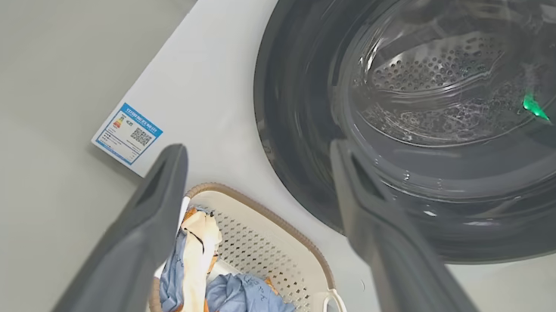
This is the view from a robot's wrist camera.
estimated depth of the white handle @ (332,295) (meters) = 0.552
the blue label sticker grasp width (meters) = 0.064
